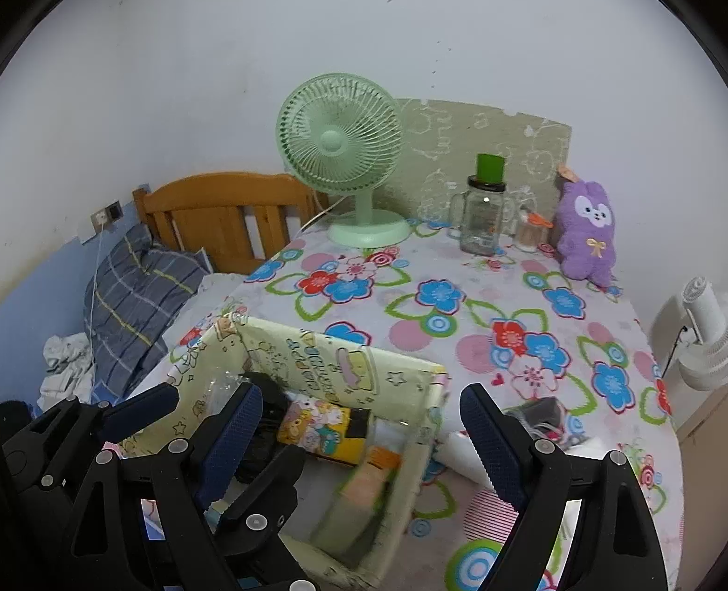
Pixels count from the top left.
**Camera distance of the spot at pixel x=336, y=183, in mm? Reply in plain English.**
The camera's distance to the spot at pixel x=336, y=183 comes out to 453mm.

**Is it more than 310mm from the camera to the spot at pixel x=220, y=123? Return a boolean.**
True

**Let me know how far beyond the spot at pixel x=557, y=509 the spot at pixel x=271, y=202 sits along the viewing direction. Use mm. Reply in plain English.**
From the camera, the spot at pixel x=271, y=202 is more distant than the spot at pixel x=557, y=509 by 691mm.

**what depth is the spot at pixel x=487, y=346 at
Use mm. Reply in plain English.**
Measured from the camera, the spot at pixel x=487, y=346 is 324mm away.

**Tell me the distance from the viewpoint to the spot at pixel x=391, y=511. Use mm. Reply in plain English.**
The spot at pixel x=391, y=511 appears at a camera distance of 114mm.

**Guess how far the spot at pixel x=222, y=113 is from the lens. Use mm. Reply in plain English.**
The camera depth at the spot at pixel x=222, y=113 is 638mm.

